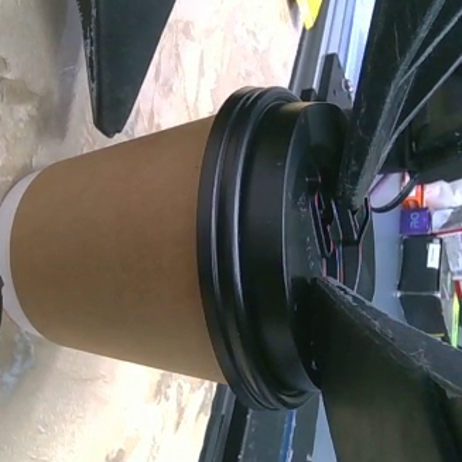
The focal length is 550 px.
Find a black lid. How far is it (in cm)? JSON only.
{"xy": [267, 228], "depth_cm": 12.1}
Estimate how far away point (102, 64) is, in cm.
18.8
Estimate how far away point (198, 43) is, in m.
0.32
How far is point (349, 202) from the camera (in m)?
0.16
